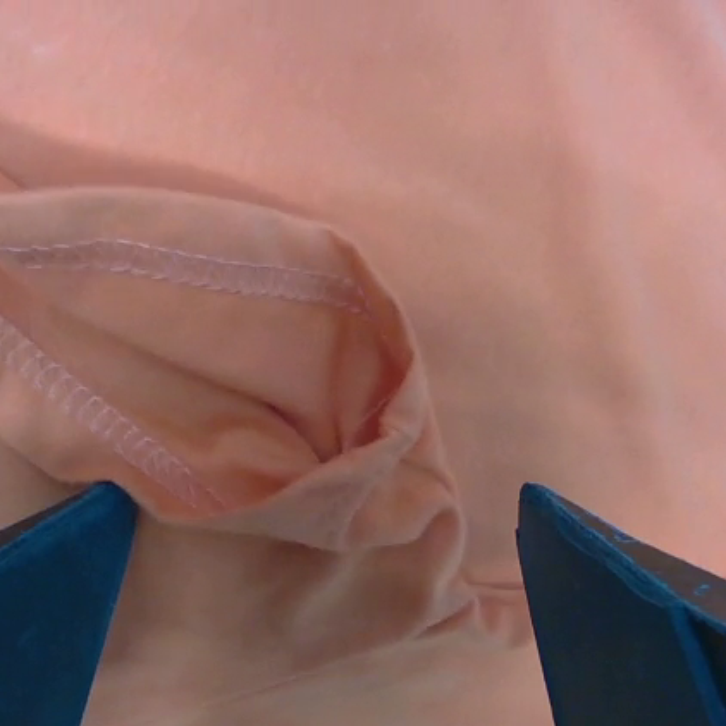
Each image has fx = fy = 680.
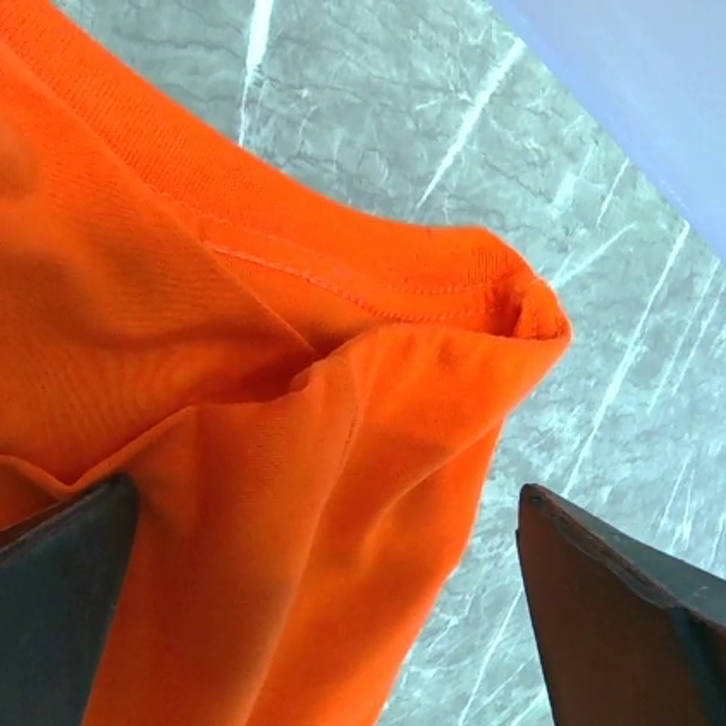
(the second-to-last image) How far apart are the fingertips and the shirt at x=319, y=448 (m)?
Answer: Looks like 0.022 m.
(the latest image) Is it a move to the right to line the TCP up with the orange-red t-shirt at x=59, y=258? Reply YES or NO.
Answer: NO
